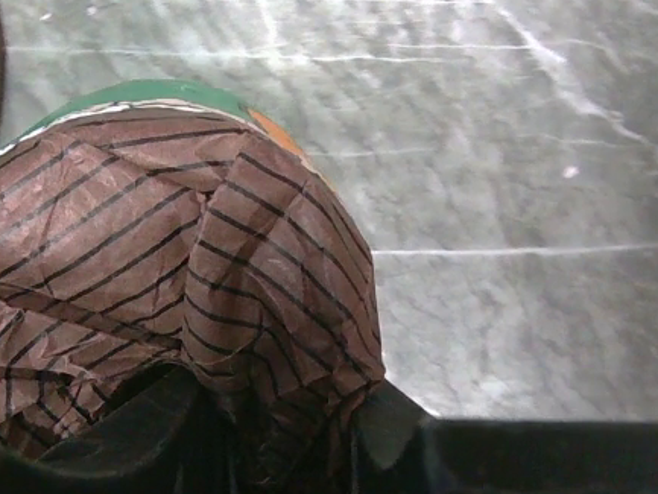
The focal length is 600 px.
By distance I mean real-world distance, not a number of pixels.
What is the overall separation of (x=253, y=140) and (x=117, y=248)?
0.03 metres

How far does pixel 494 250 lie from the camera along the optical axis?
247 millimetres

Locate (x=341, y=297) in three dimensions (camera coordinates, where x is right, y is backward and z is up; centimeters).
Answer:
(0.2, -10.6, -0.9)

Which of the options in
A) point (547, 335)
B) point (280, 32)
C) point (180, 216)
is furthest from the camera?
point (547, 335)

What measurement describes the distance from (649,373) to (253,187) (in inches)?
9.90

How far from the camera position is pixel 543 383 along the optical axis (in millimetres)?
278

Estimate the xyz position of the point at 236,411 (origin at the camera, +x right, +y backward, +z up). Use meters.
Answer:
(-0.017, -0.107, -0.030)

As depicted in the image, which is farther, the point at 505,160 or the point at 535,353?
the point at 535,353

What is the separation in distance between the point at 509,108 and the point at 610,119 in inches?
1.57

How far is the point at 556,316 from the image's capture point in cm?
26.4

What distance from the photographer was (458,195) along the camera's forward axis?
23.7cm

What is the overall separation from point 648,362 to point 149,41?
255 millimetres

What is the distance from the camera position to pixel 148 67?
0.21 meters

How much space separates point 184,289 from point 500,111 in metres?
0.16

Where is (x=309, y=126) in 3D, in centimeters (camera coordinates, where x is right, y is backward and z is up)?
(-0.7, -22.0, 4.4)

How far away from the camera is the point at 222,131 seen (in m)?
0.11

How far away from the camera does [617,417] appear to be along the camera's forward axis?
291mm

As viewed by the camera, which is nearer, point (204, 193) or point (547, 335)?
point (204, 193)

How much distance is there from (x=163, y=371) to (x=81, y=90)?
140 mm

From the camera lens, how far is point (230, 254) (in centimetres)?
9.9

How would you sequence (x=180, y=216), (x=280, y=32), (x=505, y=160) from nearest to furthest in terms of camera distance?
(x=180, y=216) → (x=280, y=32) → (x=505, y=160)

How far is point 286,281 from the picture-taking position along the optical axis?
10.2 cm

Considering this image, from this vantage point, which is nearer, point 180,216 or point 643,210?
point 180,216
